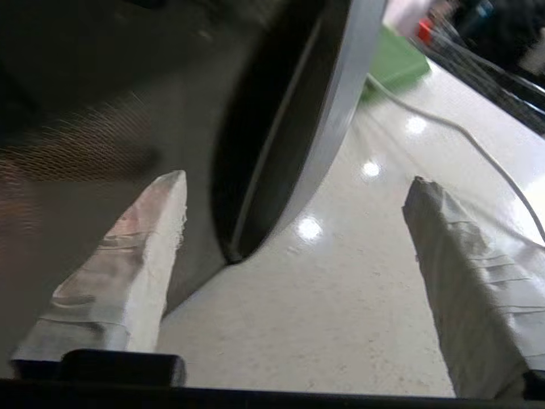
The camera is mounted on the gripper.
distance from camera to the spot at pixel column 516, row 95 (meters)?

0.993 meters or so.

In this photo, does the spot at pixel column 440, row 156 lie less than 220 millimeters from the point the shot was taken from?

no

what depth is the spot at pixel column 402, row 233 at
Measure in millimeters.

About 410 millimeters from the camera.

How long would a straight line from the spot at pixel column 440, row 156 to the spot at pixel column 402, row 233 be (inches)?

Estimated: 6.7 inches.

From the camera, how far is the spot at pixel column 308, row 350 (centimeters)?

Looks like 30.1 centimeters.

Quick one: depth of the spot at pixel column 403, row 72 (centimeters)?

57.0 centimeters, roughly.

